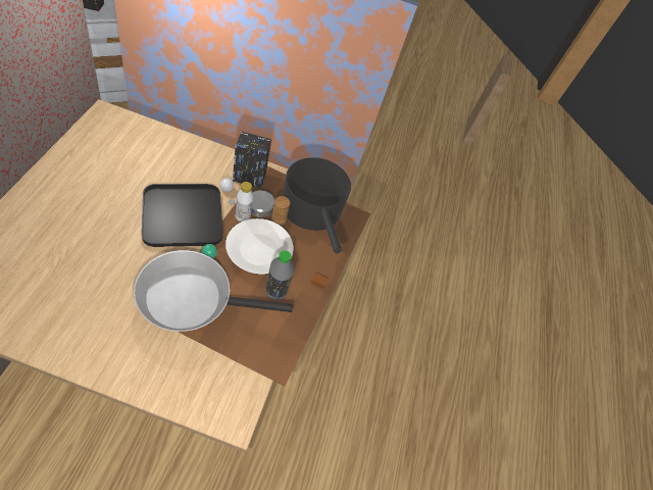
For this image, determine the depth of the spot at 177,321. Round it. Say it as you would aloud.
one hundred twenty-seven centimetres
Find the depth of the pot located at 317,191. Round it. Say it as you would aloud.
one hundred sixty-three centimetres
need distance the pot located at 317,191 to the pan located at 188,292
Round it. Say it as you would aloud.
fifty-five centimetres
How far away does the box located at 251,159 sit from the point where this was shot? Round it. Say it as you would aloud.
one hundred fifty centimetres
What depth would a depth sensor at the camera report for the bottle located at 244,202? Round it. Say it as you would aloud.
one hundred forty-three centimetres
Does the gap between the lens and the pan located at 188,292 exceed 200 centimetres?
nope
